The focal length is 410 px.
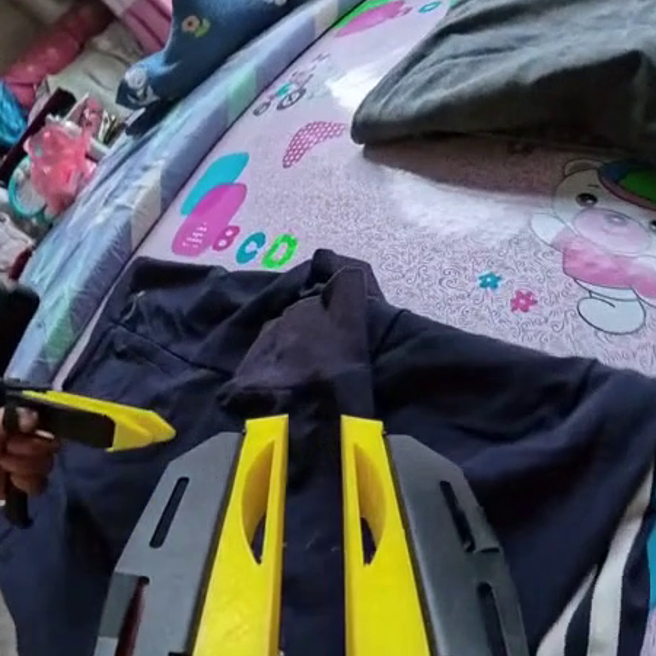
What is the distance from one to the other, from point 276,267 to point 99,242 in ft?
1.759

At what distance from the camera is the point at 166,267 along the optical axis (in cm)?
56.8

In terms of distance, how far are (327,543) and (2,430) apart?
0.262 m

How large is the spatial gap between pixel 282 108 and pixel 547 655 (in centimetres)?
83.2

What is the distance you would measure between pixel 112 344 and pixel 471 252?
1.716ft

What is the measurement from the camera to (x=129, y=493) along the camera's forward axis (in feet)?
1.238

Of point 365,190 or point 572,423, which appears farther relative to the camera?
point 365,190

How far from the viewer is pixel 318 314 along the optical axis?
0.293 m

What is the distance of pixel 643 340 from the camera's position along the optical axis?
220 millimetres

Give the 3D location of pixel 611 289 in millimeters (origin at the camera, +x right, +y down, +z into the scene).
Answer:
(192, -36, 249)

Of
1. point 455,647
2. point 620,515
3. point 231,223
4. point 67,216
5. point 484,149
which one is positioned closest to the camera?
point 455,647

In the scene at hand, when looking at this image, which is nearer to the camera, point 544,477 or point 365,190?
point 544,477

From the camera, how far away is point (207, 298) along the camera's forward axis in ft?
1.544

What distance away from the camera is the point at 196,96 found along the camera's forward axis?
976mm

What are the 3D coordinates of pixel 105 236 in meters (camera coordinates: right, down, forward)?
(-0.449, -0.206, 0.781)

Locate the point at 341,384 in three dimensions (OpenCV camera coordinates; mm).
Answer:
(8, 34, 249)

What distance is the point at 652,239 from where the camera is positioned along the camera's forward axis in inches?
9.79

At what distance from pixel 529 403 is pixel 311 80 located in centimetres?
74.2

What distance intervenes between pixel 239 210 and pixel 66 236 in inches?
33.51

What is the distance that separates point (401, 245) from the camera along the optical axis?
375mm

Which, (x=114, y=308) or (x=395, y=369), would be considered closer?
(x=395, y=369)

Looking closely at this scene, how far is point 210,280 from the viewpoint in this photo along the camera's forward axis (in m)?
0.483

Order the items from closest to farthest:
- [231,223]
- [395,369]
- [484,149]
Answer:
[395,369] < [484,149] < [231,223]
